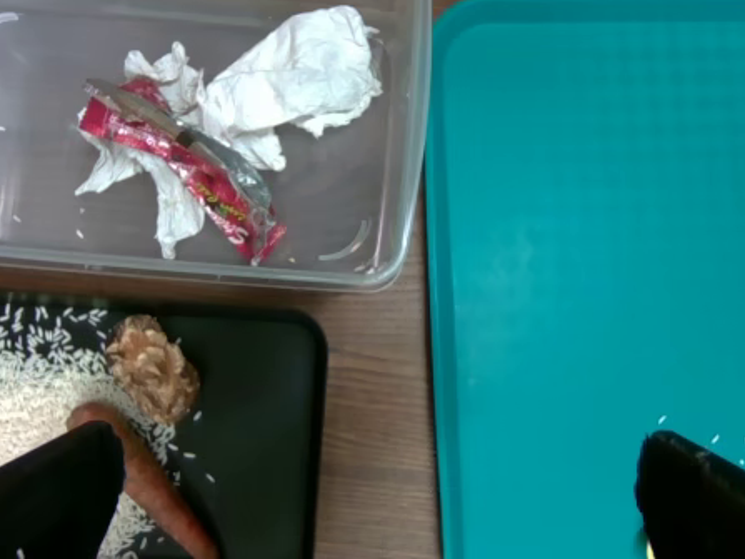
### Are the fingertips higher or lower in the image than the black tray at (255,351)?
The fingertips are lower in the image.

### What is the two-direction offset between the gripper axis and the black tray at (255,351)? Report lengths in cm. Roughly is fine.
In the gripper's frame, pointing the fingers straight at the black tray at (255,351) calls for a shift of 8 centimetres left and 13 centimetres down.

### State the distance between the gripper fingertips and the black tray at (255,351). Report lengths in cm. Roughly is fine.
The fingertips are 26 centimetres from the black tray at (255,351).

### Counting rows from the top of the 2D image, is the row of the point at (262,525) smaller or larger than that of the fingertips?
The row number is larger for the point at (262,525).

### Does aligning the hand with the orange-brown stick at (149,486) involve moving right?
nope

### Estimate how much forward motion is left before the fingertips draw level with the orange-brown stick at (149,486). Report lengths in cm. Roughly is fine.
15 centimetres forward.

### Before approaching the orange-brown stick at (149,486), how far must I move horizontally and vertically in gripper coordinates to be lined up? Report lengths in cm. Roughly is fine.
Aligning the claw with the orange-brown stick at (149,486) in the gripper's frame takes 14 centimetres left and 18 centimetres down.

